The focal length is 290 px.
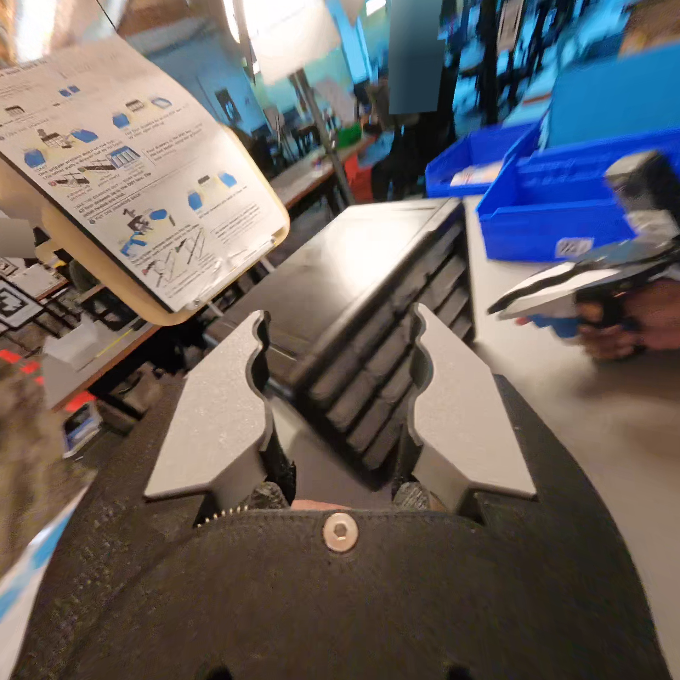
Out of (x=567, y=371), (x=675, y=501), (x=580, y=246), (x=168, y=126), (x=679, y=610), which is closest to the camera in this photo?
(x=679, y=610)

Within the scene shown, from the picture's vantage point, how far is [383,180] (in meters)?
2.594

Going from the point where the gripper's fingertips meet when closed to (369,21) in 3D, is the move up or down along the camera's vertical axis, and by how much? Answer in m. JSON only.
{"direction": "up", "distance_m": 5.307}

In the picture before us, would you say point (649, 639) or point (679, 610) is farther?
point (679, 610)

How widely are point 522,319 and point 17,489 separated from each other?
3321mm

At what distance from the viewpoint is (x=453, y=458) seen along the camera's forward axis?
0.218ft

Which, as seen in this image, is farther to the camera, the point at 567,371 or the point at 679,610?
the point at 567,371

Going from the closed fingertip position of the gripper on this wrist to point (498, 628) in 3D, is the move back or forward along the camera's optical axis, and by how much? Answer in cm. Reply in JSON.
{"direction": "back", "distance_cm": 11.2}

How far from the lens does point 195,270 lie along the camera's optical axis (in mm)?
506

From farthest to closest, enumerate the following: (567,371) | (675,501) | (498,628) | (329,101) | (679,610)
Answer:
(329,101), (567,371), (675,501), (679,610), (498,628)

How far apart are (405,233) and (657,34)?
1.003 meters

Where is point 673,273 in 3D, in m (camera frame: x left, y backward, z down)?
(-0.307, -0.262, -0.061)

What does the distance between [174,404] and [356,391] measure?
0.623ft

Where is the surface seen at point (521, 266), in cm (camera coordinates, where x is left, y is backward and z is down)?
(-31.3, -49.3, -12.8)

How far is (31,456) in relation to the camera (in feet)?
7.635

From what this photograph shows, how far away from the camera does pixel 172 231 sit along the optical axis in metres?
0.477

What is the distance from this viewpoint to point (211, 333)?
0.289 m

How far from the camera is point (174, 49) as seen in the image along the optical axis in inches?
170.37

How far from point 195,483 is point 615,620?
0.077 metres

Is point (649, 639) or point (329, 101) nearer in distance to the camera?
point (649, 639)

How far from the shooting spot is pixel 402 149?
7.671 feet

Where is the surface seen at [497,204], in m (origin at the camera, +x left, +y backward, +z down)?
(-0.297, -0.537, -0.256)

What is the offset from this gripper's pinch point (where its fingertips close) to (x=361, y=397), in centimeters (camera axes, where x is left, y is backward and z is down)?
(-2.0, -11.5, 7.0)

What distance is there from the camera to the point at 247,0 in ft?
1.536

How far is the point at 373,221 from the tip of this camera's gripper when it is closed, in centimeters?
20.9

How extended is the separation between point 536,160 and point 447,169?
1.291 feet

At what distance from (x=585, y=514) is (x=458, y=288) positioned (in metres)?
0.323
